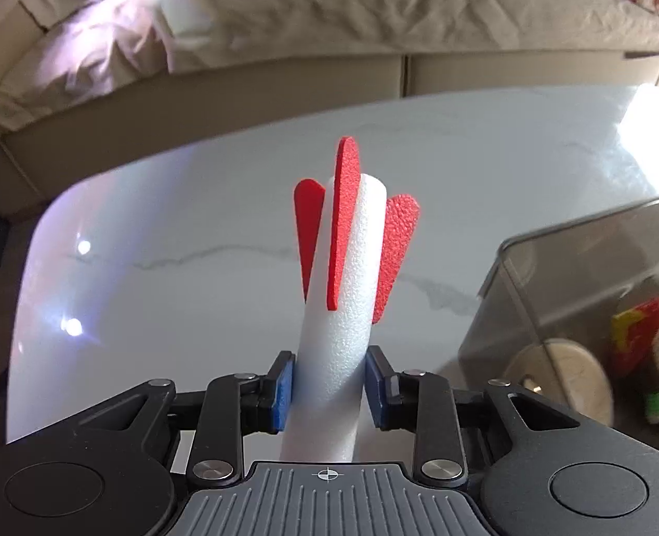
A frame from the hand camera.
<question>Let me check the distance from the marble table @ (170, 232) to the spot at (270, 383). If it isn't there, say 'absent'.</question>
<answer>33.3 cm.</answer>
<question>Nearer to camera: the white foam rocket, or the spot at (46, 122)? If it isn't there, say 'absent'.</question>
<answer>The white foam rocket.</answer>
<question>Could you estimate how far the spot at (427, 227) is from the camera?</question>
<answer>37.6 cm.</answer>
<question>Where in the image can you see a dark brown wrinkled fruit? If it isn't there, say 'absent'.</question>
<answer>absent</answer>
